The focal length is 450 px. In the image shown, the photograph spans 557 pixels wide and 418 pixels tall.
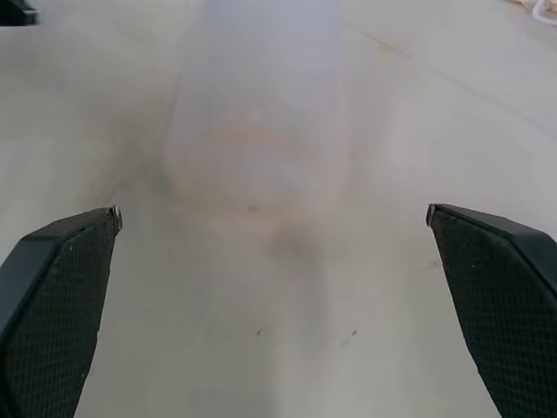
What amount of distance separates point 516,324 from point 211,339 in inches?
4.64

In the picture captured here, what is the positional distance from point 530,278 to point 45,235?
7.8 cm

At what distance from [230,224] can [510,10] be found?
0.486 meters

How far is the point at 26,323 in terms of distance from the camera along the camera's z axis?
59mm

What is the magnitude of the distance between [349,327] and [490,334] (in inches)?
4.16

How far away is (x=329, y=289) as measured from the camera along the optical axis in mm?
195

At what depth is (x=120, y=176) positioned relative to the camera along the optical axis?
0.221 meters

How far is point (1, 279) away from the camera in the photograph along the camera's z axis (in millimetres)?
64

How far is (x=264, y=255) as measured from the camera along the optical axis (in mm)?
203

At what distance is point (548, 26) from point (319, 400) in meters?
0.521

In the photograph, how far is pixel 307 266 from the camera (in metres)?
0.202

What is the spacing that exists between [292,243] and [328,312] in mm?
38

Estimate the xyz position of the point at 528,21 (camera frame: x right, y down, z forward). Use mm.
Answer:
(281, -212, 510)

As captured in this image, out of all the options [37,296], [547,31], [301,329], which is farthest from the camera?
[547,31]

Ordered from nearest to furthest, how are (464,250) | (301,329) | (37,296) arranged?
(37,296) < (464,250) < (301,329)

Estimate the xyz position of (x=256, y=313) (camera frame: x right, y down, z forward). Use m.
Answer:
(-0.009, 0.042, 0.181)

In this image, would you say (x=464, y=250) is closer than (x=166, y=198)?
Yes

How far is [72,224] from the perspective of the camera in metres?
0.083

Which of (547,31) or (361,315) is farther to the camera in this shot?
(547,31)

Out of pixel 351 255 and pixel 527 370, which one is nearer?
pixel 527 370

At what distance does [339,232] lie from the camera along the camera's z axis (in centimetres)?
22.0

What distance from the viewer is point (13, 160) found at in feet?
0.711

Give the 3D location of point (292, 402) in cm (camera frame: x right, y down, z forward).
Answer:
(0.5, 6.7, 15.9)
